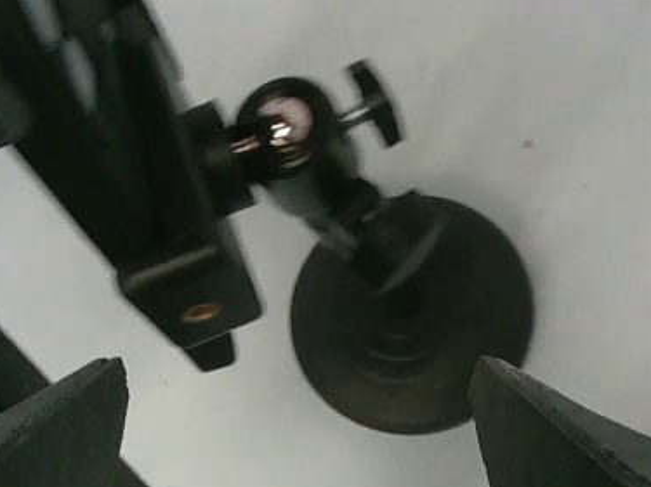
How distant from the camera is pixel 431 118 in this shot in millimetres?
353

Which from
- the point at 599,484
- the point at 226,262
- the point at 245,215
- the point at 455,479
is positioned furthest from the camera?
the point at 245,215

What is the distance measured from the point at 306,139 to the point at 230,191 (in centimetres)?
2.2

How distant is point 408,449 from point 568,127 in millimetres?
170

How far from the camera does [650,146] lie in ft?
1.038

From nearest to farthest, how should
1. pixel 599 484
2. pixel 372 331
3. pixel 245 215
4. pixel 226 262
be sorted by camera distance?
pixel 599 484, pixel 226 262, pixel 372 331, pixel 245 215

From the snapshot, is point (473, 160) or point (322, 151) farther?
point (473, 160)

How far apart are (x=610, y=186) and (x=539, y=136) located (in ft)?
0.136

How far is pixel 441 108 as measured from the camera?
35.3cm

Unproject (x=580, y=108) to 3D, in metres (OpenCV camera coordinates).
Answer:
(0.121, -0.064, 0.332)

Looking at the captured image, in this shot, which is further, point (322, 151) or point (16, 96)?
point (322, 151)

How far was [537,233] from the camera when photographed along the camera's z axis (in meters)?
0.319

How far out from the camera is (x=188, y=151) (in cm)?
14.8

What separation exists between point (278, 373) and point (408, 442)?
73 mm

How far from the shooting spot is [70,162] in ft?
0.387

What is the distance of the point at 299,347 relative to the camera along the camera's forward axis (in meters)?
0.329

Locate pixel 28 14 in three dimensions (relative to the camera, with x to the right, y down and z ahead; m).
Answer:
(-0.044, -0.034, 0.101)

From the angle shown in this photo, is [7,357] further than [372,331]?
Yes

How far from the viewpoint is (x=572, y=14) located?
0.348 metres

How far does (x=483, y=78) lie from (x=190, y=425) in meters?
0.231

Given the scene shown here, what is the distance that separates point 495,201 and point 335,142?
7.13 inches

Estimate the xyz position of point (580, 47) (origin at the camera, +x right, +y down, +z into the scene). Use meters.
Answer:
(0.124, -0.095, 0.341)

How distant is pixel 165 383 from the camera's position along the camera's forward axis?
1.153 ft
